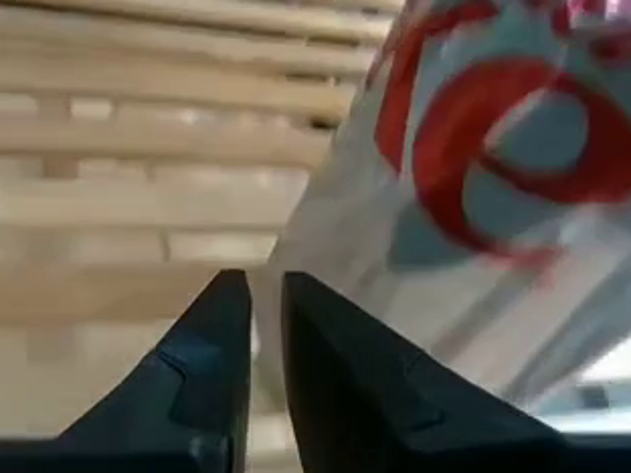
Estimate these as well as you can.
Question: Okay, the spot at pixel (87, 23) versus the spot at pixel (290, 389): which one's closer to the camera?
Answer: the spot at pixel (290, 389)

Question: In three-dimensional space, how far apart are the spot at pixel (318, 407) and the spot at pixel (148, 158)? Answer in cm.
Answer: 12.2 centimetres

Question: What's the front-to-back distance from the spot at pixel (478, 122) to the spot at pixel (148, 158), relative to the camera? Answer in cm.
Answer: 9.2 centimetres

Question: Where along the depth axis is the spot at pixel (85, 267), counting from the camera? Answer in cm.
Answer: 15.6 centimetres

